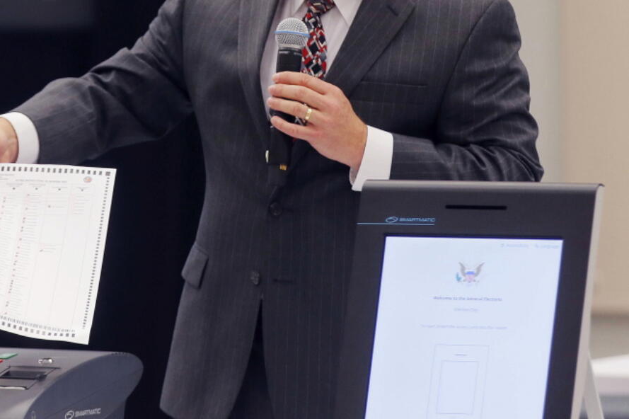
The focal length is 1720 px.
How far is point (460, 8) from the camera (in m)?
2.69
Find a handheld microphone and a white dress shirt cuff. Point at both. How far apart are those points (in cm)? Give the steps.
Handheld microphone: at (291, 64), depth ≈ 243.2 cm
White dress shirt cuff: at (374, 158), depth ≈ 254.2 cm
Gap in the image plane ≈ 17.9 cm
Depth gap = 254.2 − 243.2 = 11.0 cm
Distance = √(gap in the image plane² + depth gap²) = √(17.9² + 11.0²) = 21.0 cm
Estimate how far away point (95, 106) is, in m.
2.81
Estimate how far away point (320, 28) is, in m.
2.70
